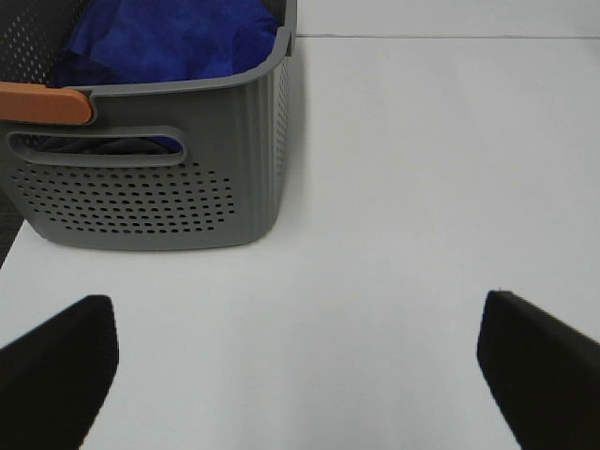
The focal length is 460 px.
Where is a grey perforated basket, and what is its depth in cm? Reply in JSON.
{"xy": [158, 202], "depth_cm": 36.6}
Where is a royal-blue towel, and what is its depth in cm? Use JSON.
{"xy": [173, 38], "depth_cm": 49.3}
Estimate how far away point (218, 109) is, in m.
0.300
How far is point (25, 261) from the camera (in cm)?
41.8
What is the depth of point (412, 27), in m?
0.704
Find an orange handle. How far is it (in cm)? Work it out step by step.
Pixel: (41, 103)
Opposite edges: (44, 124), (47, 86)
Size in pixels = √((47 - 44)² + (124 - 86)²) = 38 px
Actual size ≈ 2.5 cm
Distance = focal length · actual size / size in pixels = 460 · 2.5 / 38 = 30.3 cm
